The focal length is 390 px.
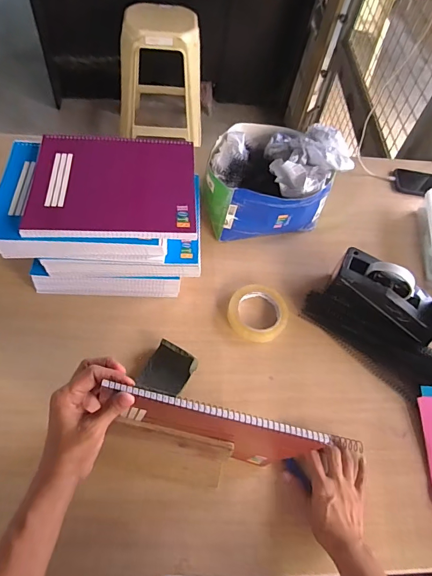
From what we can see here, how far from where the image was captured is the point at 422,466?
2.059 ft

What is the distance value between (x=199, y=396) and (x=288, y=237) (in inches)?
15.44

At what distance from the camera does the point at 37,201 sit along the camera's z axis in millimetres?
568

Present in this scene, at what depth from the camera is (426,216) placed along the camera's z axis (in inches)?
34.16

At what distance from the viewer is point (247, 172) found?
757 mm

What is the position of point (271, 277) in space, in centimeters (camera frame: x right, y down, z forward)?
(11.2, -2.3, 78.4)

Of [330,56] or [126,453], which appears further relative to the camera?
[330,56]

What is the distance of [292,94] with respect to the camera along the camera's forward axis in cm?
257.4

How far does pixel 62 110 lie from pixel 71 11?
2.026 ft

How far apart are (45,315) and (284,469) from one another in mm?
475

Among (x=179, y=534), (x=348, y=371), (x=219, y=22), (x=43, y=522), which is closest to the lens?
(x=43, y=522)

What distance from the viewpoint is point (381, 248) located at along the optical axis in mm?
839

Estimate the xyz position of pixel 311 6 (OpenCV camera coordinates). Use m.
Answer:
(0.533, -1.572, 2.131)

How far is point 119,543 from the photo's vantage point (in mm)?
539

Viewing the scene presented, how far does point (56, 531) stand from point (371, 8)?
1970mm

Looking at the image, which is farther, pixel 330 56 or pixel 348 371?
pixel 330 56

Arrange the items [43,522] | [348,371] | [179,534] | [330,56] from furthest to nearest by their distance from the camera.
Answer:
[330,56]
[348,371]
[179,534]
[43,522]

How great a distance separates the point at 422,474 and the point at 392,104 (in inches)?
45.87

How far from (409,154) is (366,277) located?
647 millimetres

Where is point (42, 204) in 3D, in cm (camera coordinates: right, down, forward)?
(-25.5, -12.3, 56.8)

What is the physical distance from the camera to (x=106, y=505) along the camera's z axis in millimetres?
550

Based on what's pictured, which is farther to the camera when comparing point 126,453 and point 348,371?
point 348,371

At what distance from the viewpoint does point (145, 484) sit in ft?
1.86
